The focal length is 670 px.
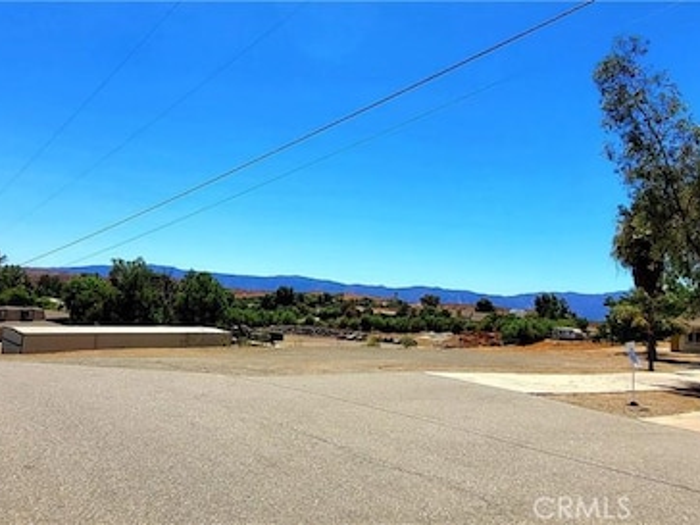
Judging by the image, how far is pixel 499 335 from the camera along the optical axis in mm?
67915

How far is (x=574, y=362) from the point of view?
31375mm

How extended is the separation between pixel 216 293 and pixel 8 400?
57.0m

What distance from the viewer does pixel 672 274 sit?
2504 centimetres

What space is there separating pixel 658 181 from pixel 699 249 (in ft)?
8.68

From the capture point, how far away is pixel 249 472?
7.77m

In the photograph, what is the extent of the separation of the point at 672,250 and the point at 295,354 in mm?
15698

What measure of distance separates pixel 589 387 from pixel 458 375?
152 inches

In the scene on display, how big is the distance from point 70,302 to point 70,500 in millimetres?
72423

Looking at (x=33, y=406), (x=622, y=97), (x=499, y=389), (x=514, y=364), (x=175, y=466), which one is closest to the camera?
(x=175, y=466)

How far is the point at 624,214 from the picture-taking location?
35309 mm

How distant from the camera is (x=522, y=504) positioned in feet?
23.5

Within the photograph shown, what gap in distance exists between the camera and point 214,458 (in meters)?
8.30

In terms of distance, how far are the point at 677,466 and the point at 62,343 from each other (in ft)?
89.8

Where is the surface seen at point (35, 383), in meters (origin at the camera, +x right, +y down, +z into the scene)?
(-7.02, 2.70, 14.90)

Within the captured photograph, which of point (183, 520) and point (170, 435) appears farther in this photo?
point (170, 435)

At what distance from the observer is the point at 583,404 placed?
53.6 ft

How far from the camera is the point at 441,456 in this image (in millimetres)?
9183

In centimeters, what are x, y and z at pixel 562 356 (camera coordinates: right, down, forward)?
(1124, 500, 3579)

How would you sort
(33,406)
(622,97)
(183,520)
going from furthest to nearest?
(622,97) > (33,406) > (183,520)

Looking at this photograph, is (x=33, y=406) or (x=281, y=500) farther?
(x=33, y=406)

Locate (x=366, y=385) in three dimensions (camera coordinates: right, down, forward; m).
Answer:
(0.41, 3.17, 17.32)
